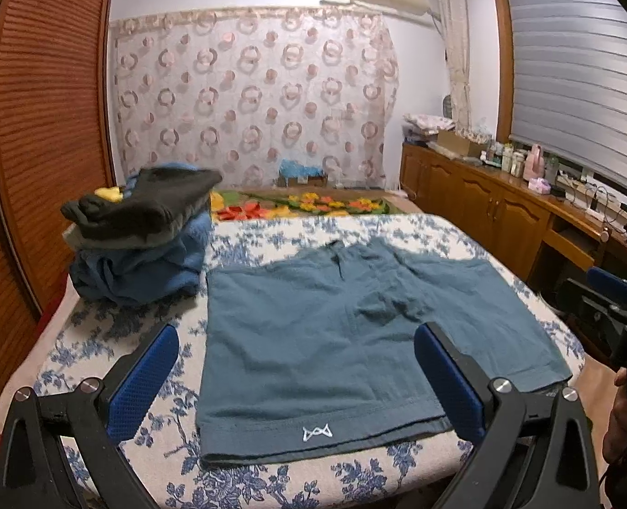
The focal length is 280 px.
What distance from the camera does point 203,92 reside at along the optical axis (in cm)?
171.5

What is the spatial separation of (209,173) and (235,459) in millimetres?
362

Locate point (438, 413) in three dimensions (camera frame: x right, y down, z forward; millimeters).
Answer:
(108, 135, 196)

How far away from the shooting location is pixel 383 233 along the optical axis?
0.51 m

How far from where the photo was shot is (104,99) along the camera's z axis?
86.9 centimetres

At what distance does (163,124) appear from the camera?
5.740 ft

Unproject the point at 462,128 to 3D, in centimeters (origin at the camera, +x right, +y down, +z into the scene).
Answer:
(118.5, -97.3, 183.4)

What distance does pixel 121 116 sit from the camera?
5.279 ft

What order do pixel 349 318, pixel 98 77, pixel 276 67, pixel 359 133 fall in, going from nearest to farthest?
pixel 349 318, pixel 98 77, pixel 276 67, pixel 359 133

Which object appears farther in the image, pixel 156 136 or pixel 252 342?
pixel 156 136

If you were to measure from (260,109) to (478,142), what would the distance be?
1.58 m

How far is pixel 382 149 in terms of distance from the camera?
2.19 m

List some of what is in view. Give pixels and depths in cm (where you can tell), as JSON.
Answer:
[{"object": "slatted wardrobe", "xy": [19, 147]}, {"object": "blue-flowered bed cover", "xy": [88, 353], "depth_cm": 22.0}]

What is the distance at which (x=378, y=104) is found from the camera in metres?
2.00

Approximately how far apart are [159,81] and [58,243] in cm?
159.0

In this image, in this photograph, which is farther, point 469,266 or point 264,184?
point 264,184

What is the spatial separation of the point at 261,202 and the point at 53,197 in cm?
95.2

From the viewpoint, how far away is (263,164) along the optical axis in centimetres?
208.6
